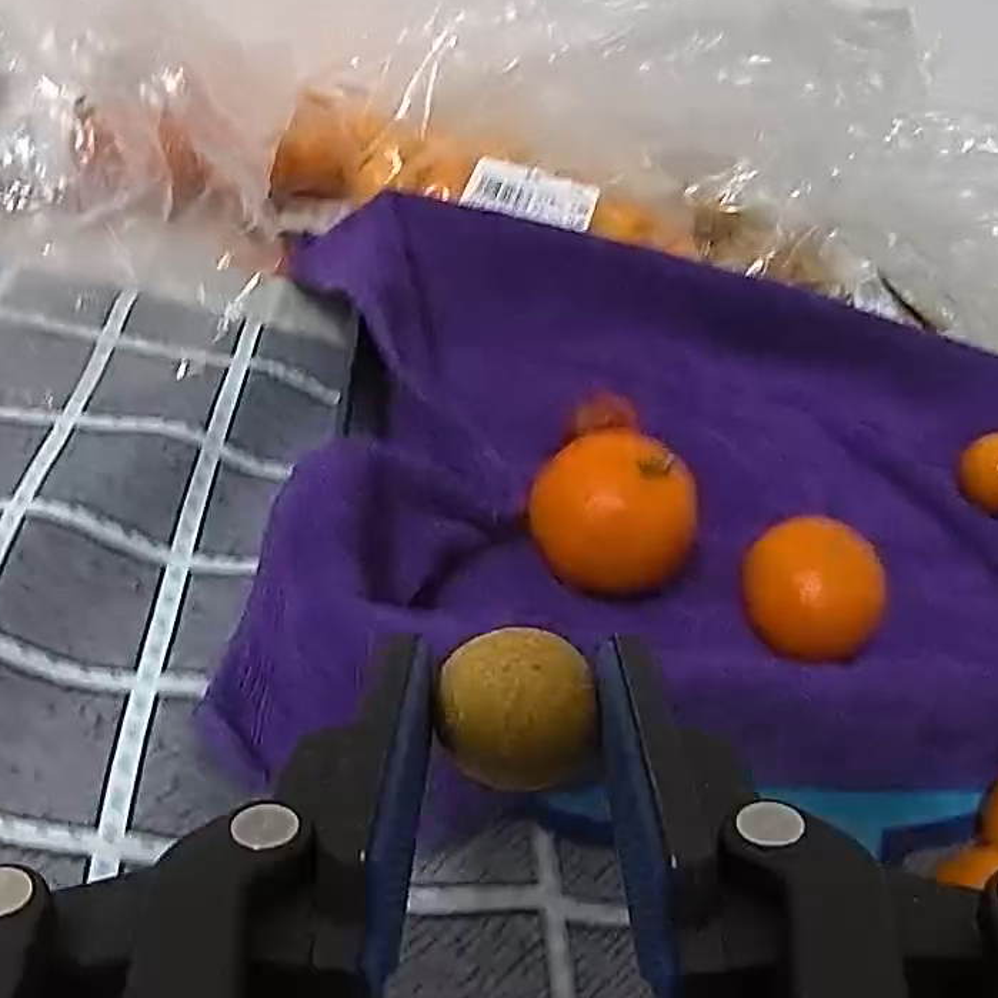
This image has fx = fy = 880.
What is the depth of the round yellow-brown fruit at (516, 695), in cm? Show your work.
Actual size ≈ 2.1 cm
Edges: (516, 628), (516, 790)
Size in the image = 790 - 628 = 162 px
Distance = focal length × actual size / size in the image = 880 × 2.1 / 162 = 11.4 cm
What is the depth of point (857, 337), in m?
0.357
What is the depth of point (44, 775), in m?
0.140
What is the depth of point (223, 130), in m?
0.295
